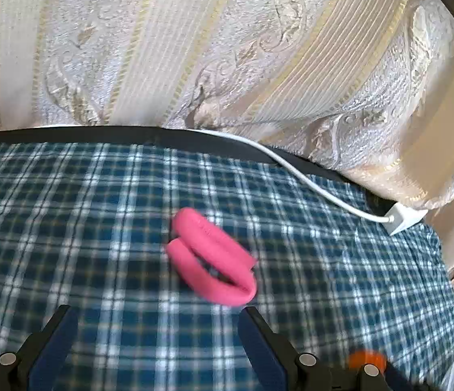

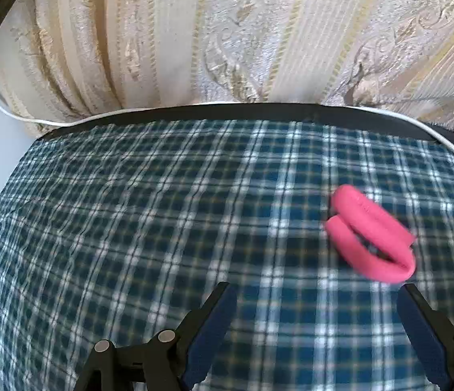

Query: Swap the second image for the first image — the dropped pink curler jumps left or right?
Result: Left
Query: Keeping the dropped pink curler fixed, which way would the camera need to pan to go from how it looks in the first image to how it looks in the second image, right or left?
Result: Left
